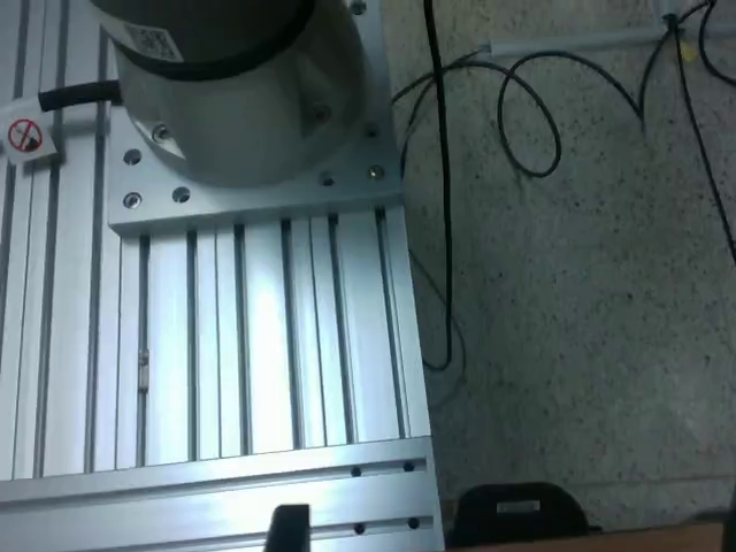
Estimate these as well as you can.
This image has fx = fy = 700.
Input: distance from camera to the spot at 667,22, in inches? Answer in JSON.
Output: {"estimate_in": 52.2}
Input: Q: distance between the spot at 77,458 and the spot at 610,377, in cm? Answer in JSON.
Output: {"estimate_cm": 91.0}
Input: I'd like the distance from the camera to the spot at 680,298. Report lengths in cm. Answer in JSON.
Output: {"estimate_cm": 115.9}
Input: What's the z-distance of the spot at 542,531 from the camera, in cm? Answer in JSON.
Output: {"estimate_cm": 69.8}
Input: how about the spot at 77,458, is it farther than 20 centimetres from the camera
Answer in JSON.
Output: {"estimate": true}
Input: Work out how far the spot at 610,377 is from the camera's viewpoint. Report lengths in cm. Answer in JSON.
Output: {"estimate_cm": 112.5}
